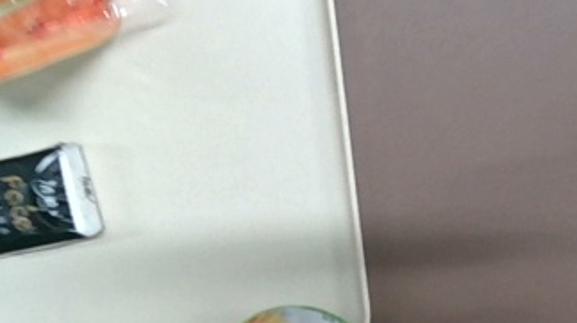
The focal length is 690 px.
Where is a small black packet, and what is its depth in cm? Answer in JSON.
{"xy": [24, 202], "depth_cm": 38.7}
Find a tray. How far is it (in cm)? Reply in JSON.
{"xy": [206, 118], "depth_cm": 40.3}
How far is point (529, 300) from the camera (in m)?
0.421
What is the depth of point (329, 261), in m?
0.418
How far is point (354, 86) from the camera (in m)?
0.397
